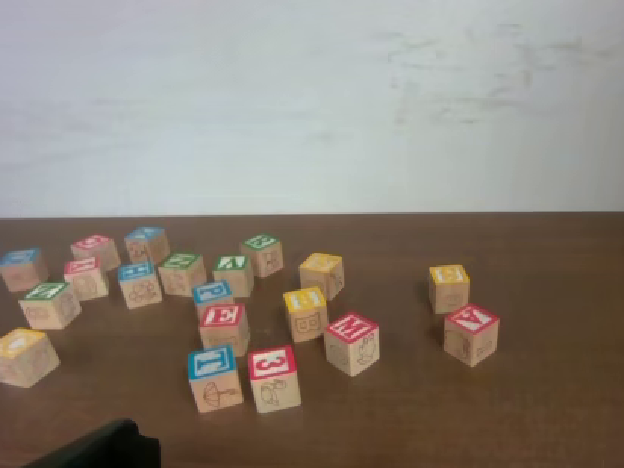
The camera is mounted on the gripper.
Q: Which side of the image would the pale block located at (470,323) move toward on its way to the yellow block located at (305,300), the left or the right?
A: left
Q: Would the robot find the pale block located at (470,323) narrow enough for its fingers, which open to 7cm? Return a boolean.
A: true
